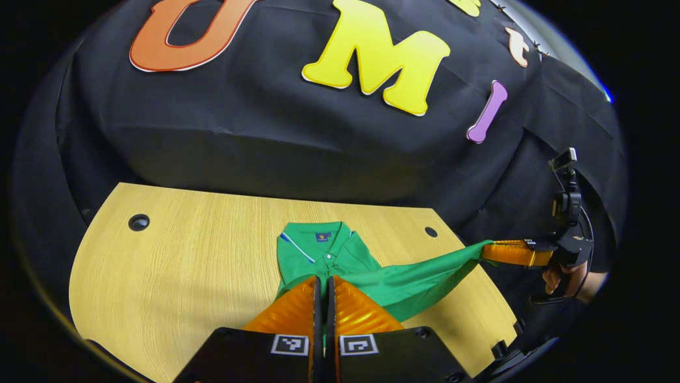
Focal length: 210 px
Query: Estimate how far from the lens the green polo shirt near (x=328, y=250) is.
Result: 16.6 inches
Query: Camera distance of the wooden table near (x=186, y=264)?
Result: 10.4 inches
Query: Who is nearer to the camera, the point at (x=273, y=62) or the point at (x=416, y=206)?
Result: the point at (x=273, y=62)
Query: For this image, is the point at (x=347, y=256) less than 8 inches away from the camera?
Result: no
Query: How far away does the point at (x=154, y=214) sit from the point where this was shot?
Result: 12.5 inches
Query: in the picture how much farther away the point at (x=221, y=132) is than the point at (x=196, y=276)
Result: 4.8 inches
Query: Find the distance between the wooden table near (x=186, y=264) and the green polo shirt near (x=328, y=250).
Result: 11.3 inches
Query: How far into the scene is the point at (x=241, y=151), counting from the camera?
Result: 16.5 inches
